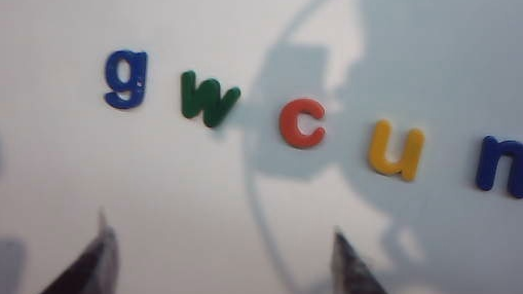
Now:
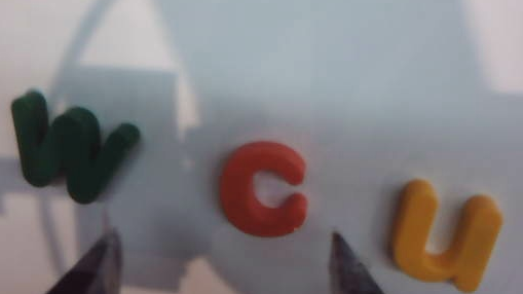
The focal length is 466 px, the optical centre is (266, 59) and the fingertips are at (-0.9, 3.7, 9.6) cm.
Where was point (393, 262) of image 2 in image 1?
[368, 164]
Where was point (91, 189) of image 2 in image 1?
[215, 121]
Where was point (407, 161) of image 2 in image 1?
[378, 109]
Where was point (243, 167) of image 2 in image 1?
[292, 111]
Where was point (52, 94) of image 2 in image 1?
[199, 72]
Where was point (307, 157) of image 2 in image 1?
[326, 107]
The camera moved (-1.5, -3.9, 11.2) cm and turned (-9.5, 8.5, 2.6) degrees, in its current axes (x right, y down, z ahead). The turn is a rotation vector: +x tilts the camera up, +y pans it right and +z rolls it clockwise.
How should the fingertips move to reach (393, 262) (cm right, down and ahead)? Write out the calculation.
Match in image 1: (368, 164)
Lens distortion: small
Corrected for the turn = (368, 164) rotated by (9.5, -8.5, -2.6) degrees = (298, 81)
Shift in y = 81 − 262 = -181 px
Pixels from centre = 81 − 59 = 22 px
Depth = (focal length × move down − pixels from centre × move ahead) / shift = (466 × (-3.9) − 22 × 11.2) / (-181) = (-1817.4 − 246.4) / (-181) = -2063.8 / (-181) = 11.4 cm
Right of the camera = (x − centre x) × depth / focal length = (393 − 266) × 11.4 / 466 = 3.1 cm
Down from the camera = (y − centre y) × depth / focal length = (262 − 59) × 11.4 / 466 = 5.0 cm
Offset = (right, down, depth) − fingertips = (3.1, 5.0, 11.4) − (-0.9, 3.7, 9.6) = (4.0, 1.3, 1.8) cm
Between the fingers? no
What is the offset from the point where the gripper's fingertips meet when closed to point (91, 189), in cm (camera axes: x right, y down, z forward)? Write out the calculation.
Match in image 1: (215, 121)
Lens distortion: small
Corrected for the turn = (215, 121) rotated by (9.5, -8.5, -2.6) degrees = (145, 48)
Shift in y = 48 − 189 = -141 px
Pixels from centre = 48 − 59 = -11 px
Depth = (focal length × move down − pixels from centre × move ahead) / shift = (466 × (-3.9) − (-11) × 11.2) / (-141) = (-1817.4 − (-123.2)) / (-141) = -1694.2 / (-141) = 12.0 cm
Right of the camera = (x − centre x) × depth / focal length = (91 − 266) × 12.0 / 466 = -4.5 cm
Down from the camera = (y − centre y) × depth / focal length = (189 − 59) × 12.0 / 466 = 3.3 cm
Offset = (right, down, depth) − fingertips = (-4.5, 3.3, 12.0) − (-0.9, 3.7, 9.6) = (-3.6, -0.4, 2.4) cm
Between the fingers? no
